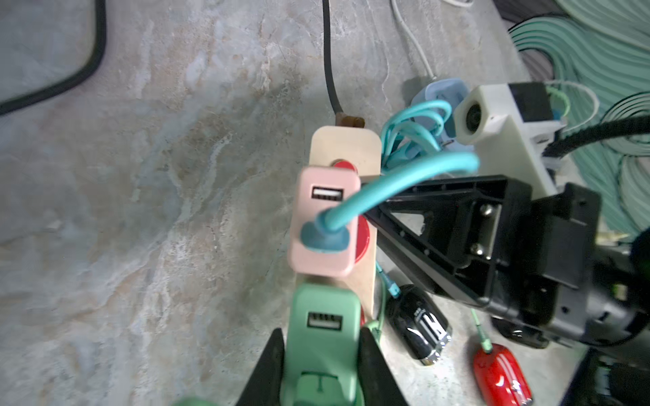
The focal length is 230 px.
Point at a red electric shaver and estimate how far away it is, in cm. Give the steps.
Location: (501, 376)
Opposite edges: (479, 387), (521, 371)
Span in the image = √((521 - 479)² + (387 - 371)²) = 45 px
Physical span ≈ 5.0 cm
Distance = focal length × physical span / span in the image = 230 × 5.0 / 45 = 25.6 cm
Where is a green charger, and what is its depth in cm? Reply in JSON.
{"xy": [323, 337], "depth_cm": 8.0}
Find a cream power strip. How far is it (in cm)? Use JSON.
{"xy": [346, 144], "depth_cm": 14.3}
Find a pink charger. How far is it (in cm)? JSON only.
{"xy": [324, 261], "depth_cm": 8.5}
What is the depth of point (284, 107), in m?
0.25
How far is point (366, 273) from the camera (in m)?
0.13
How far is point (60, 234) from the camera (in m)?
0.17
